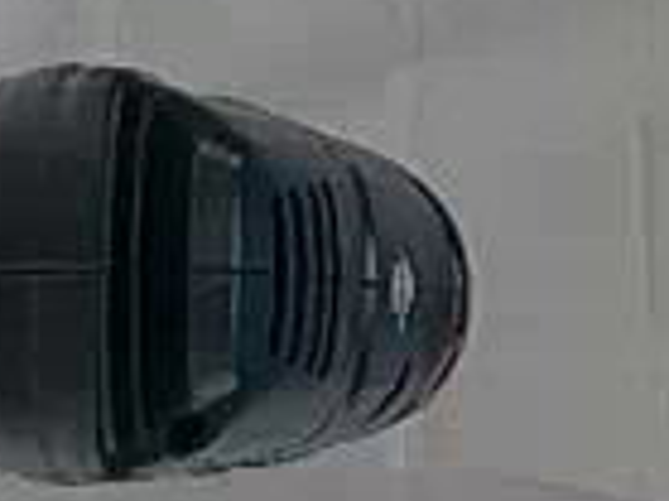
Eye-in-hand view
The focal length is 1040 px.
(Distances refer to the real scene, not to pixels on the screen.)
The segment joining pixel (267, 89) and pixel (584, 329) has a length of 37.4 cm.
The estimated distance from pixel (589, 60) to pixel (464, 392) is 35.0 cm.
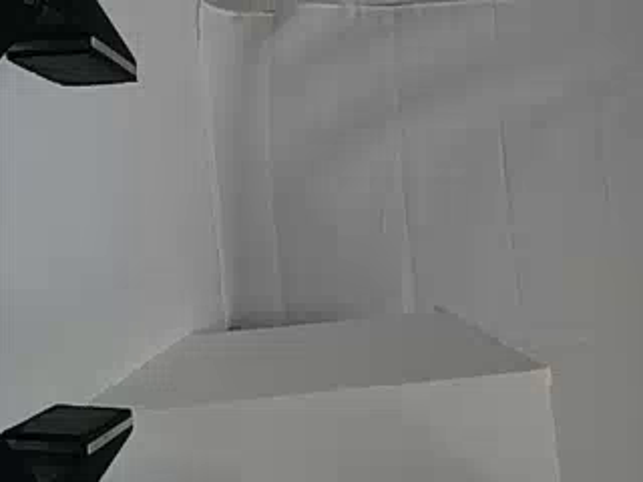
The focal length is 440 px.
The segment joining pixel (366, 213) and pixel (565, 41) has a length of 60.5 cm.
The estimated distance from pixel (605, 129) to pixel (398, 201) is 50.6 cm.
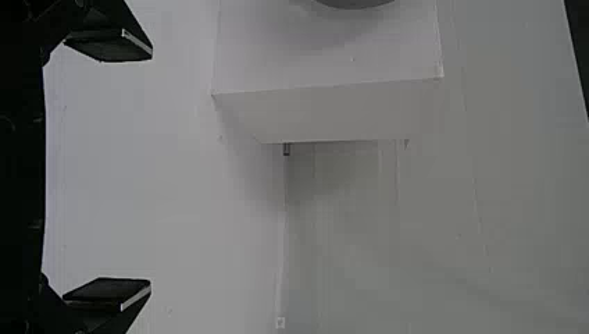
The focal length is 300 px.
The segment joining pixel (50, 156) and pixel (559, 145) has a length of 122.6 cm.
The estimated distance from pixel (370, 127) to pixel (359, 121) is 4.9 cm.
